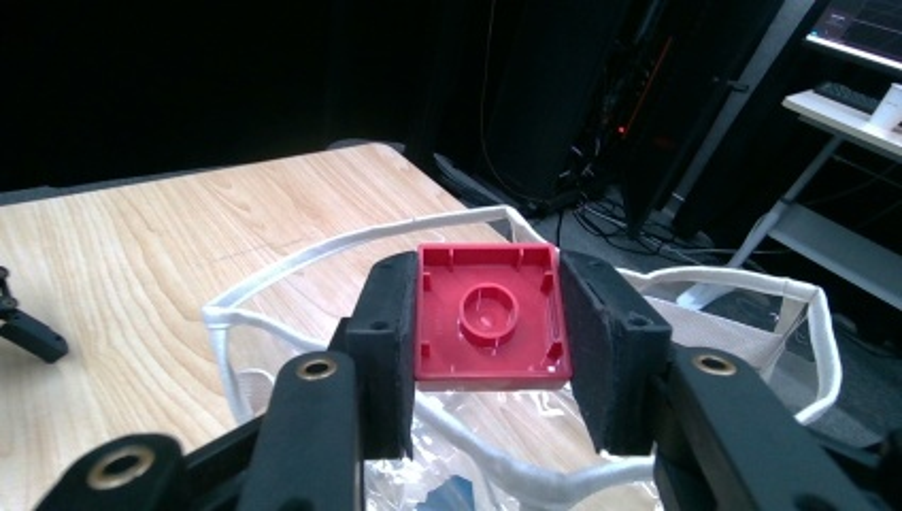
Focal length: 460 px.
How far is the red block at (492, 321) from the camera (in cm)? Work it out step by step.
Real size ≈ 3.2 cm
Endpoints: (492, 243), (492, 388)
Size in pixels = 388 - 243 = 145 px
Distance from the camera = focal length · real size / size in pixels = 460 · 3.2 / 145 = 10.2 cm
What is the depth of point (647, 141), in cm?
186.0
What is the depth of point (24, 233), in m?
0.411
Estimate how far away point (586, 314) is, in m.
0.084
